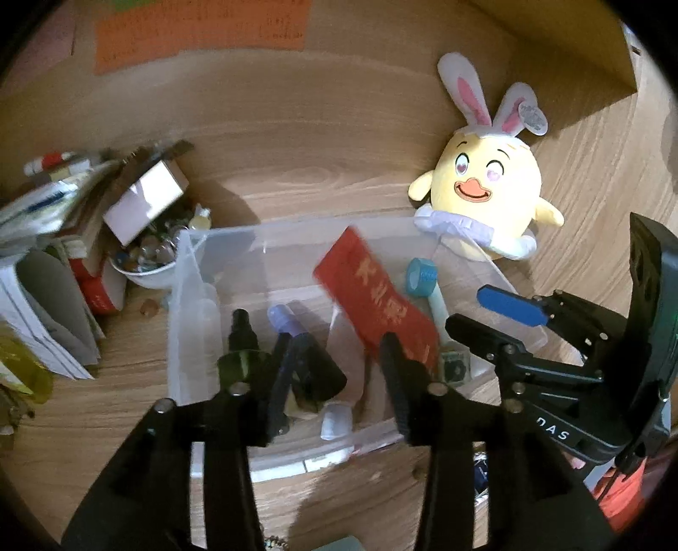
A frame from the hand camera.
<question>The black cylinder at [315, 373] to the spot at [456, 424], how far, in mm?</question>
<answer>112 millimetres</answer>
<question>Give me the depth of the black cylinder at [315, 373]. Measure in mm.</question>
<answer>159 millimetres</answer>
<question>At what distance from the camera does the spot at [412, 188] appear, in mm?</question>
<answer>360 millimetres</answer>
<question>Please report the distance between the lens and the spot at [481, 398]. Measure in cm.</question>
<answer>19.4 centimetres</answer>
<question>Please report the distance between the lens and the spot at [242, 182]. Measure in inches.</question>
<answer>10.4 inches</answer>
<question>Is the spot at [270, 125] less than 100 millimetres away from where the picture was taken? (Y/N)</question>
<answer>N</answer>
